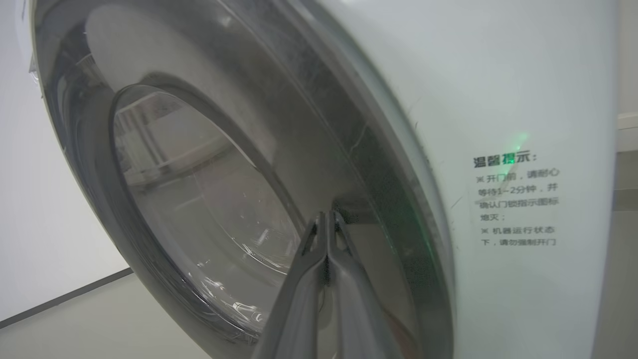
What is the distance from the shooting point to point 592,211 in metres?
0.070

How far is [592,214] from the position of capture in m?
0.069
